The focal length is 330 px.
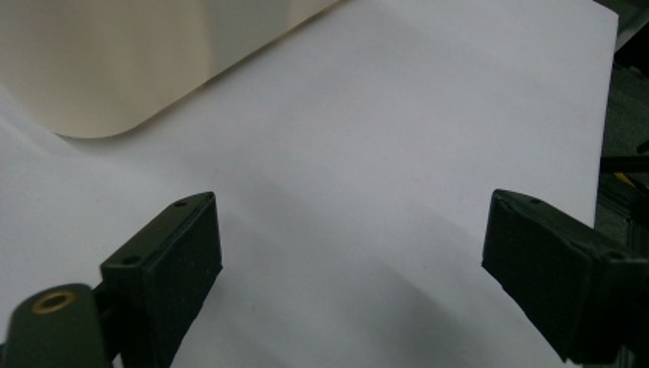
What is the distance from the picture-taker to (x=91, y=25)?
86 millimetres

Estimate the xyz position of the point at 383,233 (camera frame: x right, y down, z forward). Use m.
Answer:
(0.023, 0.019, 0.130)

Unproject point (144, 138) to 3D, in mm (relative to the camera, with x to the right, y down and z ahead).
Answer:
(-70, -18, 129)

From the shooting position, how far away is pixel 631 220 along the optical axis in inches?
43.80

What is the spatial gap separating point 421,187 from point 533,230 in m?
0.070

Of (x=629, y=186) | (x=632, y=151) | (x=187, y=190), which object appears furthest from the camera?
(x=632, y=151)

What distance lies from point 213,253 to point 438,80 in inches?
6.43

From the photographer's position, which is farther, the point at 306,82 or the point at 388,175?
the point at 306,82

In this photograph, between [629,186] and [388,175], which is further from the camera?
[629,186]

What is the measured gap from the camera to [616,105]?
150.7 centimetres

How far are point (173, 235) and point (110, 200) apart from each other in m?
0.063

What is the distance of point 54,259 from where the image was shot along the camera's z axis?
0.328 feet

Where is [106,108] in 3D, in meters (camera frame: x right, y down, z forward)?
(-0.071, -0.025, 0.108)

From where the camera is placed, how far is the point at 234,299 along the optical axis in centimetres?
10.5

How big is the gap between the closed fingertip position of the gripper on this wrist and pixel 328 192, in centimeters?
2.3

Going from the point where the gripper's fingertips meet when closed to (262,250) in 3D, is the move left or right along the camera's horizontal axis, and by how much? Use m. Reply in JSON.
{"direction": "left", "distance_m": 0.030}

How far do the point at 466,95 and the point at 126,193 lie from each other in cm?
17.7

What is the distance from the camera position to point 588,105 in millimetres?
212

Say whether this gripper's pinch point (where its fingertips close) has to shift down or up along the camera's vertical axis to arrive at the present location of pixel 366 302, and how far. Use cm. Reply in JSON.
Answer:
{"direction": "down", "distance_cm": 3.4}

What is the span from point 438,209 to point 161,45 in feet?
0.399

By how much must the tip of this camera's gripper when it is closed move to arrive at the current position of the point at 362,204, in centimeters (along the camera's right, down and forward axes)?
(0.7, 0.2, 2.2)

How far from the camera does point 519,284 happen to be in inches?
3.25

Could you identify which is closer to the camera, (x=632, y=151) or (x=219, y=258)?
(x=219, y=258)

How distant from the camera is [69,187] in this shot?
0.370 feet

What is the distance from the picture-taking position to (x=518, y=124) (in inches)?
7.32

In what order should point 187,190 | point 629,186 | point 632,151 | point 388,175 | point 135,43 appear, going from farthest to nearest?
point 632,151 > point 629,186 > point 388,175 > point 187,190 > point 135,43
